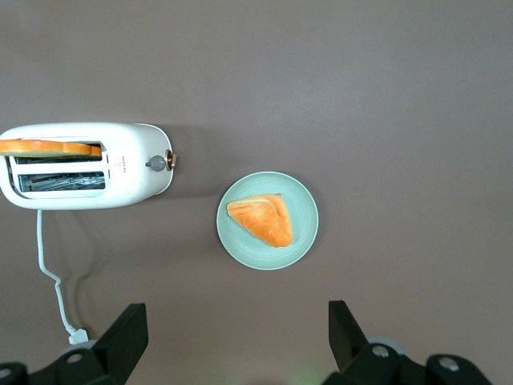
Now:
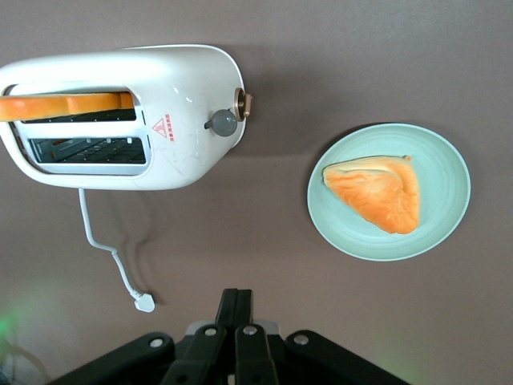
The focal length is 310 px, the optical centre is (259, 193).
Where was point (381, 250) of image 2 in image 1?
[272, 263]
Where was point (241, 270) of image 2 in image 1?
[169, 294]
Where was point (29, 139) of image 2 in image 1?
[18, 175]
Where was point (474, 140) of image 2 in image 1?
[316, 182]
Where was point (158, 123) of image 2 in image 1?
[116, 161]
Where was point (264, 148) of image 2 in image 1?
[186, 192]
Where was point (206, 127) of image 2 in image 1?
[147, 165]
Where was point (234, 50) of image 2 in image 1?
[166, 128]
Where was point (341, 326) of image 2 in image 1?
[252, 337]
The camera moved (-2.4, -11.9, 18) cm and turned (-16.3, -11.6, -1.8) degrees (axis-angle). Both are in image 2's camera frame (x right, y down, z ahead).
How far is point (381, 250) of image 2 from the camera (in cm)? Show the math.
In image 1: (272, 263)
Lens distortion: small
Without the rotation = (272, 263) rotated by (16.3, 11.6, 1.8) degrees = (335, 175)
Parallax in y = 175 - 250 = -75 px
Pixels from centre = 175 - 193 = -18 px
Depth = (focal length * move down - pixels from centre * move ahead) / parallax = (310 * (-11.9) - (-18) * 18) / (-75) = (-3689 - (-324)) / (-75) = -3365 / (-75) = 44.9 cm
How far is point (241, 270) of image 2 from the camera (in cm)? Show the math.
In image 1: (169, 294)
Lens distortion: small
Without the rotation = (169, 294) rotated by (16.3, 11.6, 1.8) degrees = (236, 199)
Parallax in y = 199 - 270 = -71 px
Pixels from centre = 199 - 193 = 6 px
Depth = (focal length * move down - pixels from centre * move ahead) / parallax = (310 * (-11.9) - 6 * 18) / (-71) = (-3689 - 108) / (-71) = -3797 / (-71) = 53.5 cm
